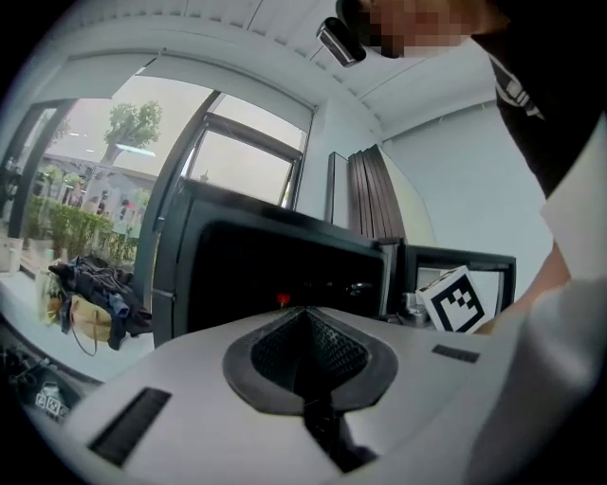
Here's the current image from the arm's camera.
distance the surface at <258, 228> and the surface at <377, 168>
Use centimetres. Roughly 87.7 cm.
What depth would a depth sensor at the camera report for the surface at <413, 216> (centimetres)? Roughly 72.3 cm.
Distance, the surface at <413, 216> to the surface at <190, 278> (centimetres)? Roughly 98.2 cm.
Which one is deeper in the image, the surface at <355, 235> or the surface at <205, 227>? The surface at <355, 235>.
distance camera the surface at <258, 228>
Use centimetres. Roughly 14.2 cm.
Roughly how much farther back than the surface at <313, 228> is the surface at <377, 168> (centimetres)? Roughly 56.1 cm.
